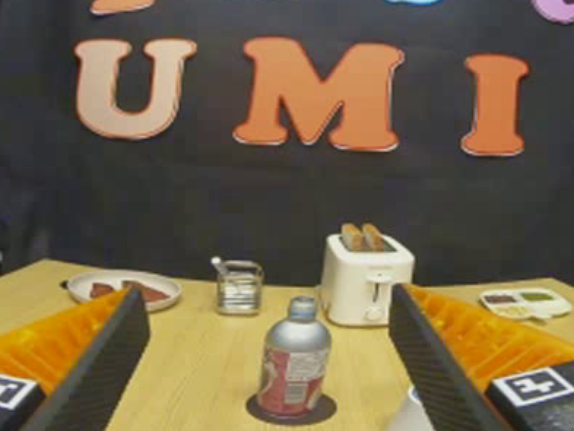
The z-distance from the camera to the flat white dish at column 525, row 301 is 82.9 centimeters.
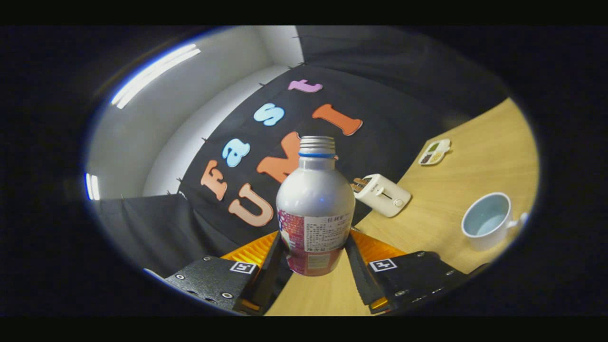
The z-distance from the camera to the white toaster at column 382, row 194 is 41.6 centimeters.
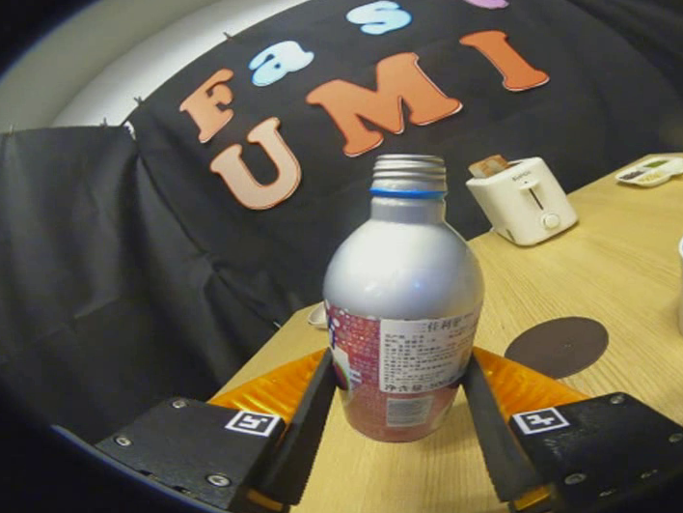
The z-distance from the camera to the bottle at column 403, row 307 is 9.7 centimeters.
